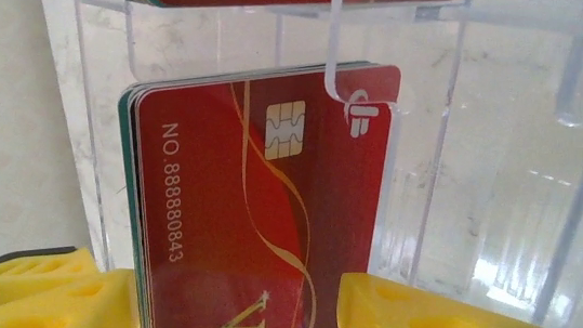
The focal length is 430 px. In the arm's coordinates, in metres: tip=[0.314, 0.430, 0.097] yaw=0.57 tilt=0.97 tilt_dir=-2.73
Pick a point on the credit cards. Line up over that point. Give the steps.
Credit cards: at (259, 222)
Spot straight below the gripper: (239, 292)
Error right in the picture ≈ 0.003 m
Error up in the picture ≈ 0.017 m
Picture right, in the arm's axes = (cos(yaw), sin(yaw)) = (cos(0.57), sin(0.57)) = (0.842, 0.540)
Picture up, in the arm's axes = (-sin(yaw), cos(yaw)) = (-0.540, 0.842)
Move = error right · picture right + error up · picture up = 0.003 · (0.842, 0.540) + 0.017 · (-0.540, 0.842) = (-0.007, 0.016) m
New position = tip + move = (0.314, 0.430) + (-0.007, 0.016) = (0.307, 0.446) m
Distance to move = √((-0.007)² + 0.016²) = 0.017 m
Lined up already (within 0.02 m)? 0.017 < 0.02, so yes
